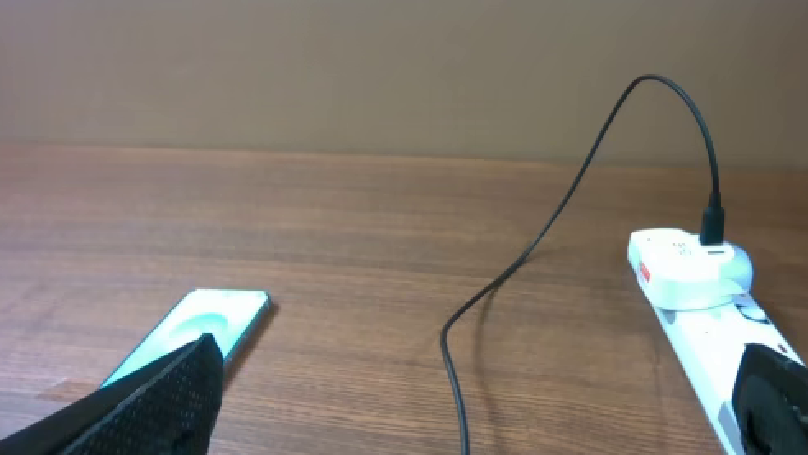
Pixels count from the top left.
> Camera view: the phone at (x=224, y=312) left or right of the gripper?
The phone at (x=224, y=312)? left.
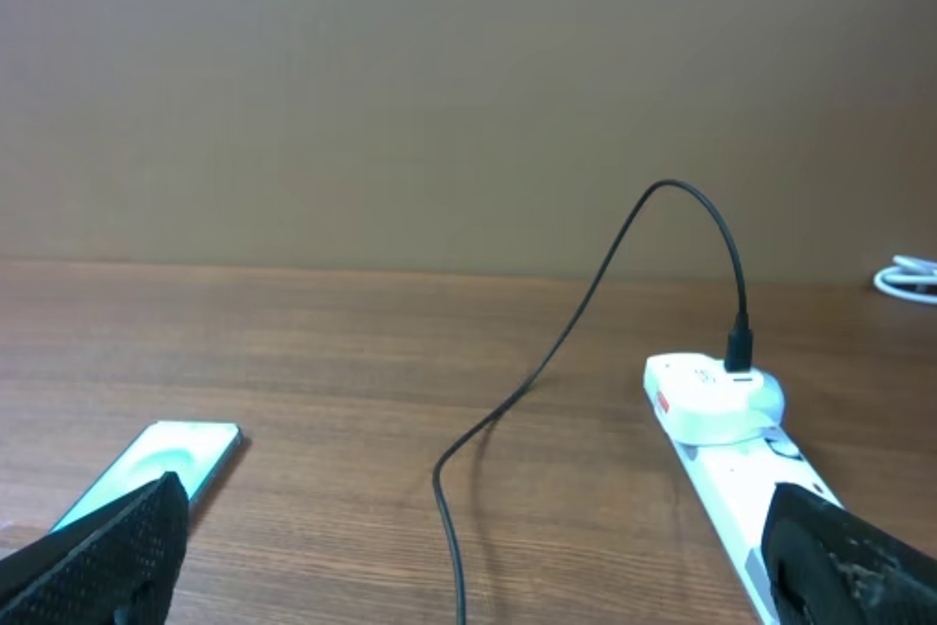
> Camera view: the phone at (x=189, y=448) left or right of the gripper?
The phone at (x=189, y=448)? left.
